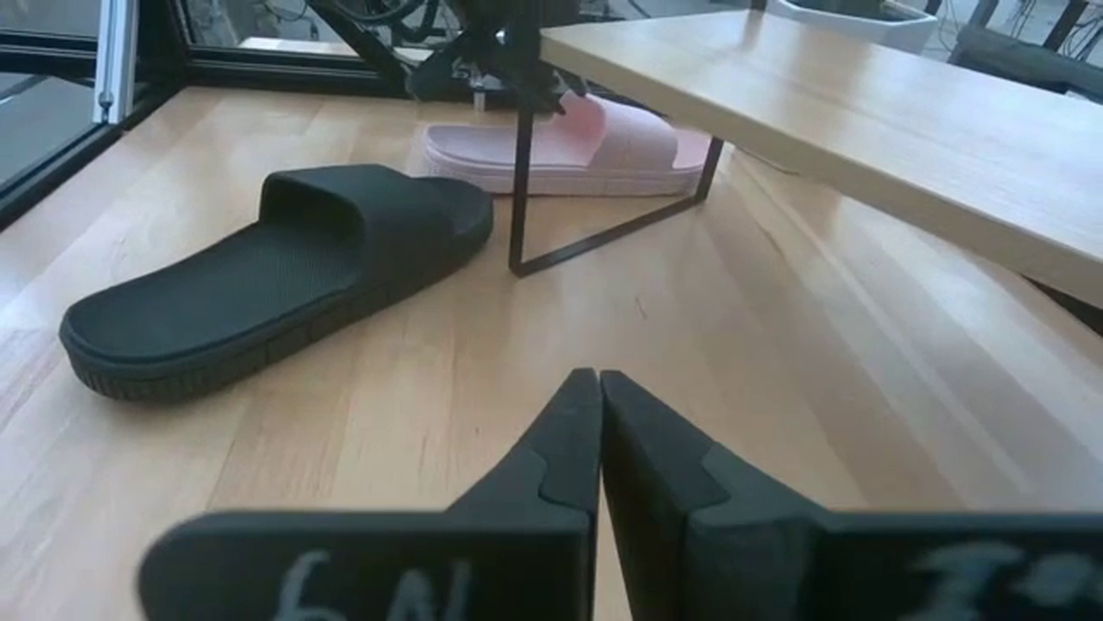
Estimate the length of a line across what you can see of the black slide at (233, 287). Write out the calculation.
True span ≈ 22.7 cm
Edge pixels: (73, 366), (452, 180)
Span in the image = √((452 - 73)² + (366 - 180)²) = 422 px
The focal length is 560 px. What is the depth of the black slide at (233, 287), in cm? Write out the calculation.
Depth = focal length · true span / span in the image = 560 · 22.7 / 422 = 30.1 cm
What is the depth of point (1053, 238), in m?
0.150
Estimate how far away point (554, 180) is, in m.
0.432
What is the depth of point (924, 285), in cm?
40.5
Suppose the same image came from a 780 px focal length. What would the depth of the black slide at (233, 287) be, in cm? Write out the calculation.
Depth = focal length · true span / span in the image = 780 · 22.7 / 422 = 42.0 cm
